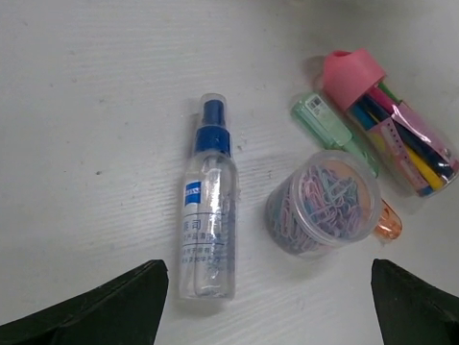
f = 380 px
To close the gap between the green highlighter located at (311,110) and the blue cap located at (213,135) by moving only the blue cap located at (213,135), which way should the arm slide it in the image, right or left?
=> right
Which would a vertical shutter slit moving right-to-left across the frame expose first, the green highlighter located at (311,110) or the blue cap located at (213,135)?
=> the green highlighter
